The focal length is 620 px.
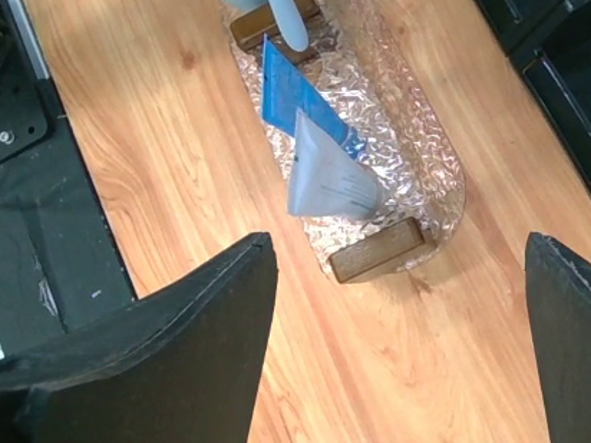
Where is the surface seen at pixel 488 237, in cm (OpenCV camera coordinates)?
(13.9, 1.2, 43.0)

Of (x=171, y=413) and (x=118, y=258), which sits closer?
(x=171, y=413)

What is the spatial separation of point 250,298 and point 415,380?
0.335 metres

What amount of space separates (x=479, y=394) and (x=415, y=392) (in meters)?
0.045

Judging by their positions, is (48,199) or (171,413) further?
(48,199)

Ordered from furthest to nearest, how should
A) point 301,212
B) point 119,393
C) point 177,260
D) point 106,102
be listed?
point 106,102
point 177,260
point 301,212
point 119,393

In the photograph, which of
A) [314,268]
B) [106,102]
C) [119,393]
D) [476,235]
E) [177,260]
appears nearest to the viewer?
[119,393]

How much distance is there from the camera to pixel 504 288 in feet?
1.388

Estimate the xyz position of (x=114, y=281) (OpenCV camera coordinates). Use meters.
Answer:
(-0.139, 0.046, 0.519)

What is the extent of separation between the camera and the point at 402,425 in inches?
17.30

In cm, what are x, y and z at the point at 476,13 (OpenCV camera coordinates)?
(13.8, -15.9, 44.5)

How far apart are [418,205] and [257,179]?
14.7 centimetres

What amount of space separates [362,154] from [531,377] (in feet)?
0.637

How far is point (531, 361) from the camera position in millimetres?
414

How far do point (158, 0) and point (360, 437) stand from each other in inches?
15.25

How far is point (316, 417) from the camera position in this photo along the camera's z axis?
46.0 centimetres

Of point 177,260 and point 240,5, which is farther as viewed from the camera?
point 177,260

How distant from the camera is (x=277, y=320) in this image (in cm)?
47.6

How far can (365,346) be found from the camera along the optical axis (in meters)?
0.453

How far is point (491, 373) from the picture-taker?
422 mm

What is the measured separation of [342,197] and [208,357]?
0.742ft

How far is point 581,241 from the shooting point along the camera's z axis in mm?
408

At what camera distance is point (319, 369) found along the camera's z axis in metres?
0.462
